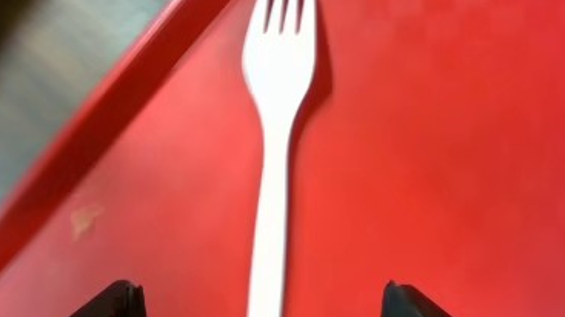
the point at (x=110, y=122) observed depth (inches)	8.0
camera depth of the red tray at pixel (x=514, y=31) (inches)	7.8
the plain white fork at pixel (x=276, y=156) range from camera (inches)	7.7
